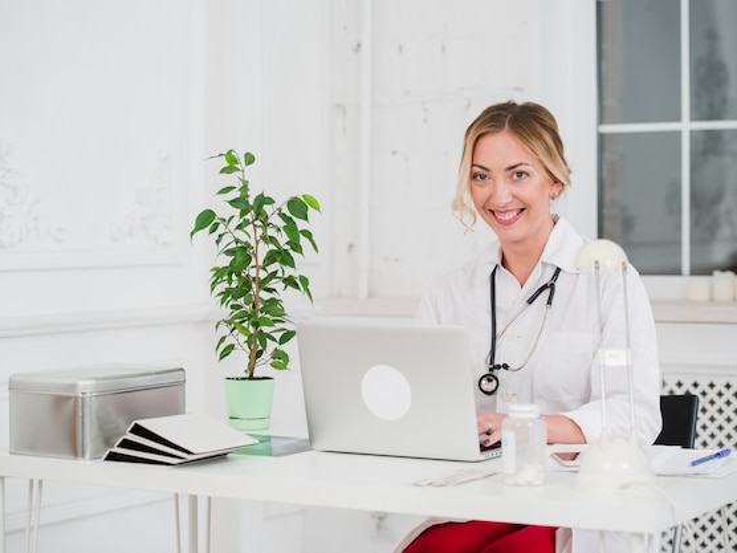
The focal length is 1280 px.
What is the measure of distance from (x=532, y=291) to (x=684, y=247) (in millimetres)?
1237

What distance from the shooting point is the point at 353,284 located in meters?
4.08

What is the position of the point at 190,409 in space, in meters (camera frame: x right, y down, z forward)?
(-0.50, 0.38, 3.63)

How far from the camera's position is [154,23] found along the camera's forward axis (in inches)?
137

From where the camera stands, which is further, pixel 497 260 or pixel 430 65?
pixel 430 65

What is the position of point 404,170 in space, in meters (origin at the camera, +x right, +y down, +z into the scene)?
(0.11, -0.33, 3.97)

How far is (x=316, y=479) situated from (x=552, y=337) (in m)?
0.70

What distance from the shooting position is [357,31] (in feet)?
13.3

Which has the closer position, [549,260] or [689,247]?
[549,260]

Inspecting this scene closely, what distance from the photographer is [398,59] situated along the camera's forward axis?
3986 millimetres

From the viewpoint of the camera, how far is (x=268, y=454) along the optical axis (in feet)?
7.62

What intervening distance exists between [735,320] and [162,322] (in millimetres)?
1538

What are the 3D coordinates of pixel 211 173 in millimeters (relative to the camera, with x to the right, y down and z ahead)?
(-443, -291, 3616)

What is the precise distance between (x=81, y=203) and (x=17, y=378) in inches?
36.9

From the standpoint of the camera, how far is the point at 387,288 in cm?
404

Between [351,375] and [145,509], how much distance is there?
4.75ft

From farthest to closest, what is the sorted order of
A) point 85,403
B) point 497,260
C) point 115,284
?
1. point 115,284
2. point 497,260
3. point 85,403

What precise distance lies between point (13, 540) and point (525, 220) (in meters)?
1.43

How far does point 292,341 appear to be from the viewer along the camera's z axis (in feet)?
12.7

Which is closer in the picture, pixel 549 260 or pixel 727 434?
pixel 549 260

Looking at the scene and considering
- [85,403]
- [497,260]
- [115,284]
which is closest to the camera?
[85,403]

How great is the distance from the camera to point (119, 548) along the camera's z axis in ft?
11.1

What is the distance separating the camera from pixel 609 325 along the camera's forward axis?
2488 millimetres
